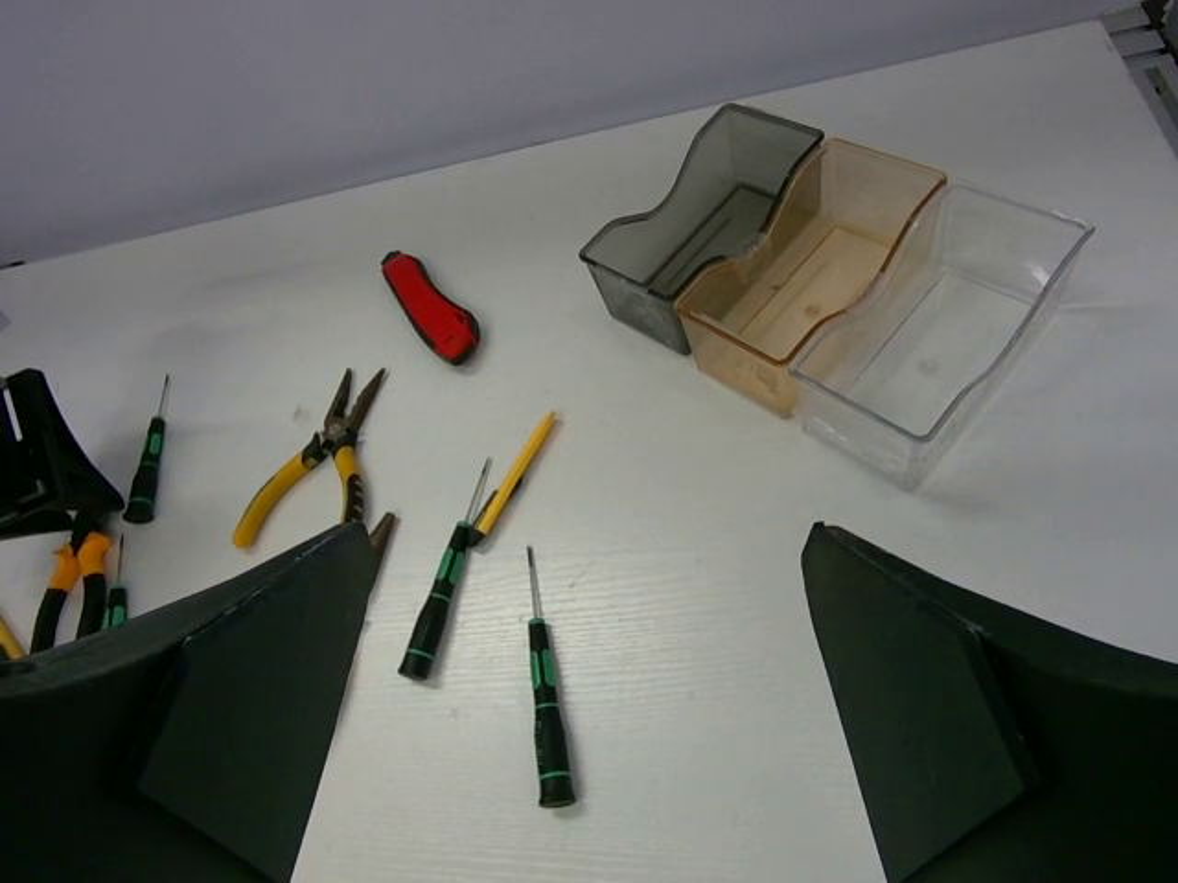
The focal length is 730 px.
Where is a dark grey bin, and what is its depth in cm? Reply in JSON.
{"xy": [707, 219], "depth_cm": 53.4}
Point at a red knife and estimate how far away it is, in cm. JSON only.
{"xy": [429, 306], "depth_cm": 54.4}
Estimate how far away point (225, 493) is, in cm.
53.8
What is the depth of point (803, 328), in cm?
46.4
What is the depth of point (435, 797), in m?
0.383
